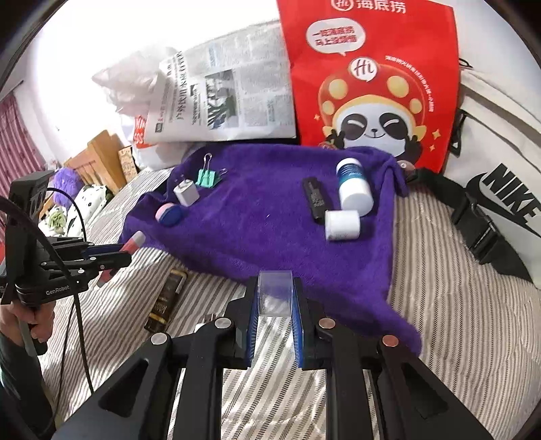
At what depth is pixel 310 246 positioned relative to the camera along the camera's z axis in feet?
0.67

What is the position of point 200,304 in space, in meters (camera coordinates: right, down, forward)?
(-0.073, 0.072, 0.184)

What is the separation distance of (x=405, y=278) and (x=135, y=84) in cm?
50.3

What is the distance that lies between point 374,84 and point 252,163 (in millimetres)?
222

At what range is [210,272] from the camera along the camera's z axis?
19.6 cm

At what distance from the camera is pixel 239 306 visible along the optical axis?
0.09 m

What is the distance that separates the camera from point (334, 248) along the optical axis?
19.7 cm

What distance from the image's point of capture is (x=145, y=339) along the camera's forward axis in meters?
0.16

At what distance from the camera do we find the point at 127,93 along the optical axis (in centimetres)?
24.3

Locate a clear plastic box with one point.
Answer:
(275, 291)

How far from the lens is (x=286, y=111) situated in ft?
0.89

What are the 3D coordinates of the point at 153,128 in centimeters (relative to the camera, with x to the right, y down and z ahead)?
(-21.0, -17.6, 28.0)

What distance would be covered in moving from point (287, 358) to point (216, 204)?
213 mm

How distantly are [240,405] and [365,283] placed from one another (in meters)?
0.14

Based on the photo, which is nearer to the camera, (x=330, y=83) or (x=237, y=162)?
(x=330, y=83)

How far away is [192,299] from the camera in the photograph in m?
0.19

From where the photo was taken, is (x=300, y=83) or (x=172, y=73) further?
(x=172, y=73)

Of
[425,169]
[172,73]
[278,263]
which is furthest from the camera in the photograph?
[172,73]
